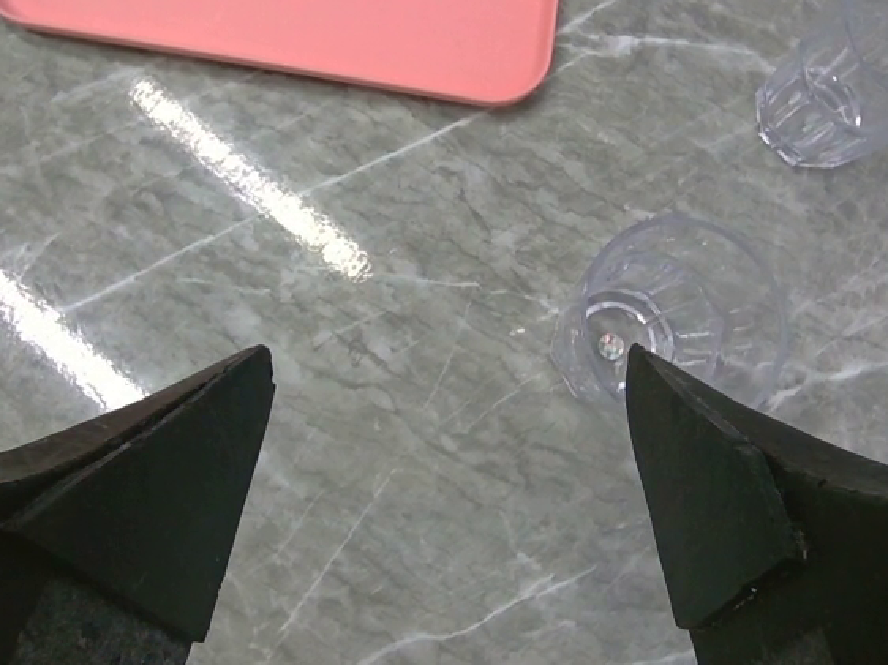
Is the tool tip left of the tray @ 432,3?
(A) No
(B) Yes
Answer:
A
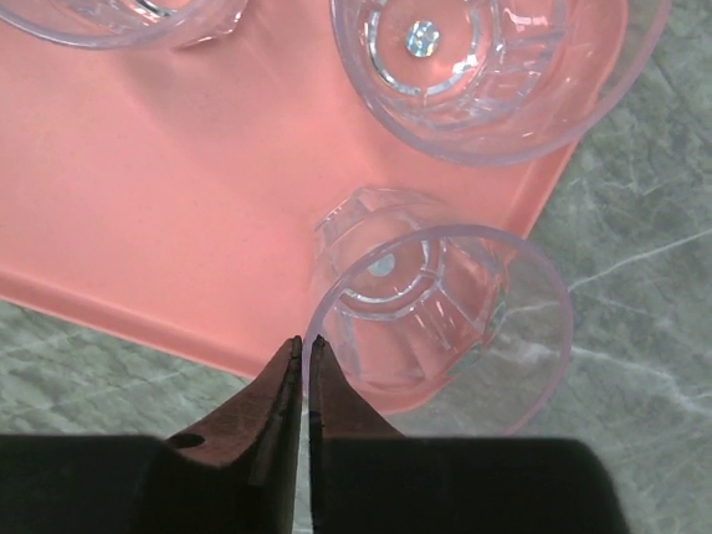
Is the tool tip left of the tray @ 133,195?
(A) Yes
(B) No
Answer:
B
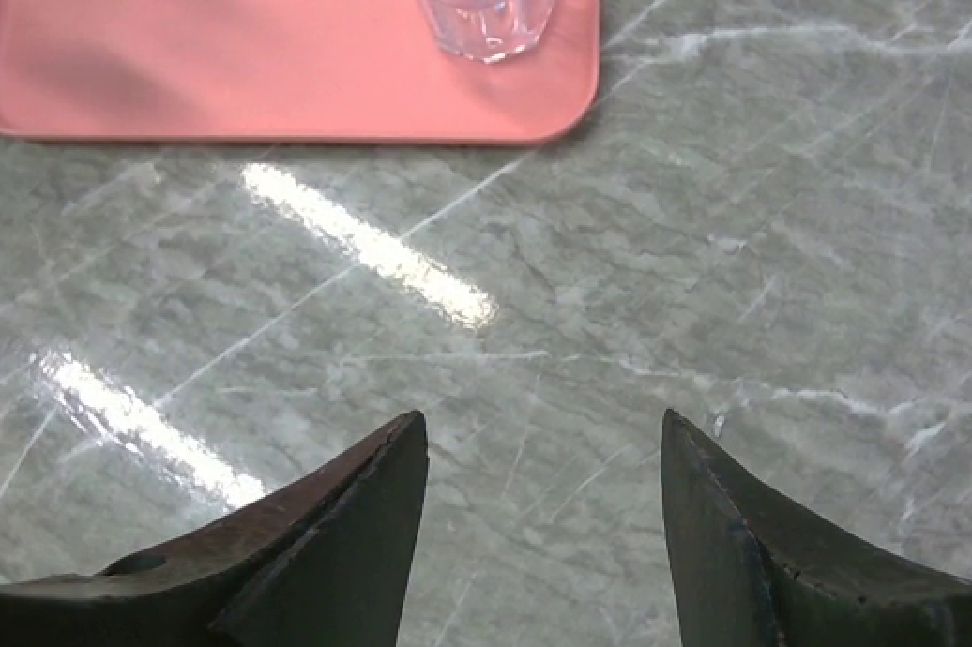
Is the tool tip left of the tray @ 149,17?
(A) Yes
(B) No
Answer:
B
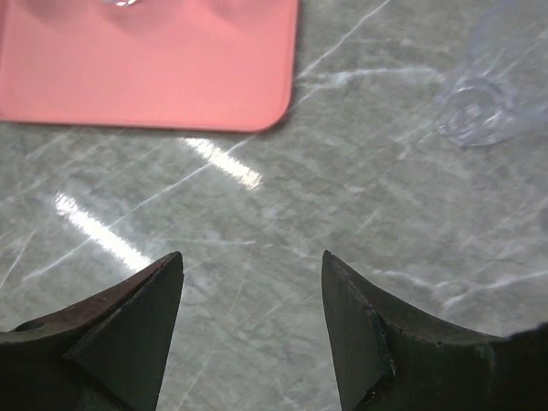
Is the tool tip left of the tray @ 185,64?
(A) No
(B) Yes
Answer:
A
